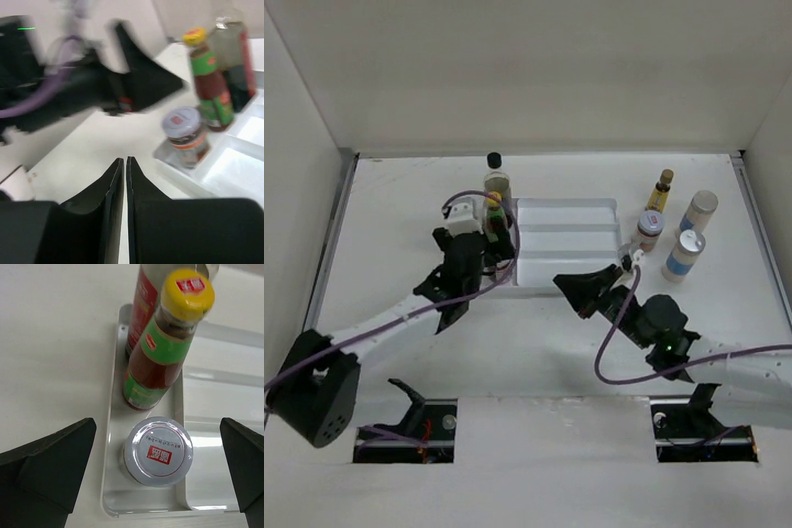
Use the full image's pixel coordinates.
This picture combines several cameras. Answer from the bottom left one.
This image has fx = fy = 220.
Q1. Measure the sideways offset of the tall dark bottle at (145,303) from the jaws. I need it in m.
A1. left: 0.011

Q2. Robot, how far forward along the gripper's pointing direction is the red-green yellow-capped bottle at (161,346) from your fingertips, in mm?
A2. 52

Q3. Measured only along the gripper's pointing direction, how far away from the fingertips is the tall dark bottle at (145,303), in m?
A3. 0.109

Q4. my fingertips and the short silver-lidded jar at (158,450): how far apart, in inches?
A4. 1.9

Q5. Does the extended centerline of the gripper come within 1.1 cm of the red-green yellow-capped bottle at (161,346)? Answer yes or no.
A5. no

